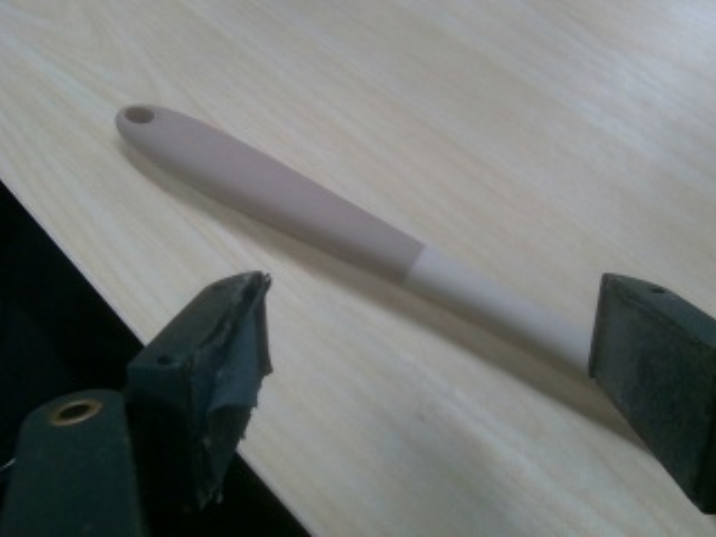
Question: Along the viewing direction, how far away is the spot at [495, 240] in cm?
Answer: 17.8

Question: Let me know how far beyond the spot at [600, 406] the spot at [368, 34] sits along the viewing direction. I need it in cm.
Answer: 8.4

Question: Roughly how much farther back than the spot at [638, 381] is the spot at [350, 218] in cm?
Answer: 8.3

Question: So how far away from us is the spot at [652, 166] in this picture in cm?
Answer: 19.8

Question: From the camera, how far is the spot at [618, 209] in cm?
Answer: 18.6

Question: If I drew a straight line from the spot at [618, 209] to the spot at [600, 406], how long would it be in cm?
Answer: 8.1

